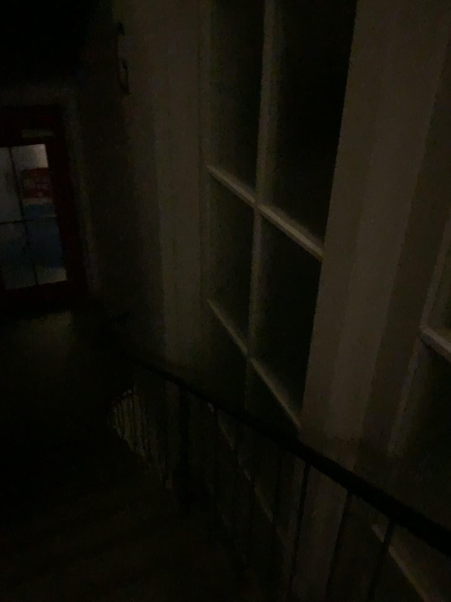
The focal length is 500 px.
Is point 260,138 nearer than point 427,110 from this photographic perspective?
No

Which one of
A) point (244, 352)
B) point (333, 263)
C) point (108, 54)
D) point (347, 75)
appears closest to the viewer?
point (347, 75)

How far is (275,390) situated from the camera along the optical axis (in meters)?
2.39

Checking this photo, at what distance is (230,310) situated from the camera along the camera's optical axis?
3.18 m

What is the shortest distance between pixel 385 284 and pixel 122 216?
3.17 m

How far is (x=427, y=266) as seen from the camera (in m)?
1.37

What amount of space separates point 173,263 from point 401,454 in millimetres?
1843

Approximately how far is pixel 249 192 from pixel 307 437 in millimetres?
1182

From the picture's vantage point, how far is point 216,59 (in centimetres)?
255

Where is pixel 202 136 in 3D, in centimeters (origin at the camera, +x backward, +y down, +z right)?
(-274, -86, -12)

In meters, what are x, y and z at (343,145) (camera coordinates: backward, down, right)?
(-1.31, -0.39, 0.31)

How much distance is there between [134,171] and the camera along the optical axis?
3.47m

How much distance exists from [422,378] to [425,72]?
869 millimetres

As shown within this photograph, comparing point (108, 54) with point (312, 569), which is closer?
point (312, 569)

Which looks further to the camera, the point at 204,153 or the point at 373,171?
the point at 204,153

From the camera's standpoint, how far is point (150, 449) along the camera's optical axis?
10.7 ft

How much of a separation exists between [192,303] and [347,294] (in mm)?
1910

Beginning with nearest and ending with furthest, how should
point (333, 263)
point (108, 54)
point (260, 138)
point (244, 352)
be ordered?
1. point (333, 263)
2. point (260, 138)
3. point (244, 352)
4. point (108, 54)

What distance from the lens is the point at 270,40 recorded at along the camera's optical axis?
186cm

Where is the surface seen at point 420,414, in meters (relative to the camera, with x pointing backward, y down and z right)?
(-1.66, 0.40, 0.65)

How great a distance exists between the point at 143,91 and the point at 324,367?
1822 mm

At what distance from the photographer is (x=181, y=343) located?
11.5 ft

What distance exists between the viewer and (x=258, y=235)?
7.54 feet
